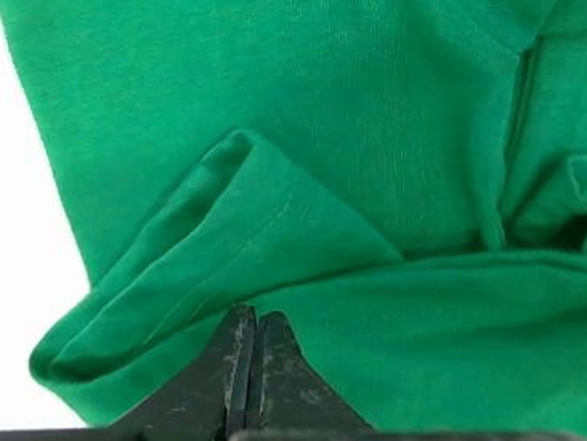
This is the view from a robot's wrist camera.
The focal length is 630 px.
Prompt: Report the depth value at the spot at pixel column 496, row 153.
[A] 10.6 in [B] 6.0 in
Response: B

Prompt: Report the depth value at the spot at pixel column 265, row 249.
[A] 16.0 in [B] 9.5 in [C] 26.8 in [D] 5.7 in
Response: D

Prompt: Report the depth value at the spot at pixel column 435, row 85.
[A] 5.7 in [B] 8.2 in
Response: A

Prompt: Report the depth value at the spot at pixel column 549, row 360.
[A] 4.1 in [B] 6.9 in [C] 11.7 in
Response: B

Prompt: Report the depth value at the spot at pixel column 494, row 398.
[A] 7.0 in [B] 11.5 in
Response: A

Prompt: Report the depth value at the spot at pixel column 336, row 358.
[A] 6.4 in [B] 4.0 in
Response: A

